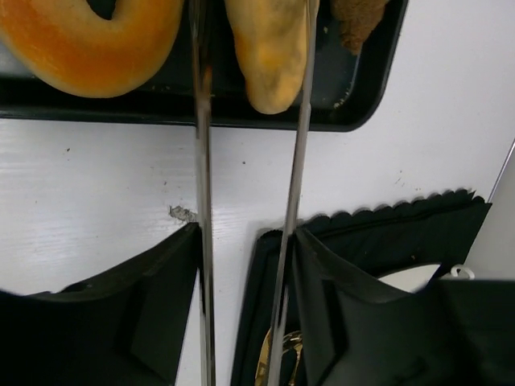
If the round golden bagel near x=88, y=40 switched sides relative to the gripper, would it end up on the camera's right?
yes
If the gripper moved sideways into the round golden bagel near x=88, y=40, which side of the gripper, left or right, would trail behind the contact, as the camera sees it?
right
